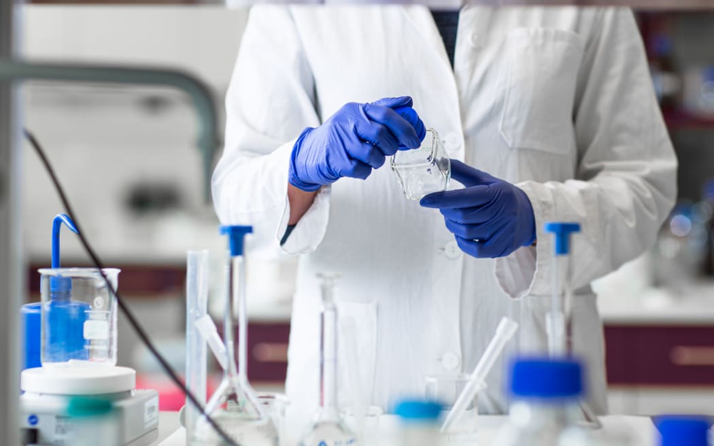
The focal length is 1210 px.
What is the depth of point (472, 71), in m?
1.759
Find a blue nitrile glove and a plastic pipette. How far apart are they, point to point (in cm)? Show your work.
Blue nitrile glove: pixel (355, 142), depth ≈ 144.8 cm
Plastic pipette: pixel (481, 370), depth ≈ 135.5 cm
Difference in the image plane ≈ 29.7 cm
Depth difference = 144.8 − 135.5 = 9.3 cm
Distance = √(difference in the image plane² + depth difference²) = √(29.7² + 9.3²) = 31.1 cm
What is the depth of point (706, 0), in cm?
119.1
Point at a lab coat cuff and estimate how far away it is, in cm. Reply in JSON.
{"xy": [533, 257], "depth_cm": 165.3}
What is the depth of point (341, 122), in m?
1.460
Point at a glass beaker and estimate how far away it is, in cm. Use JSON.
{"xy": [79, 316], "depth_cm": 144.6}
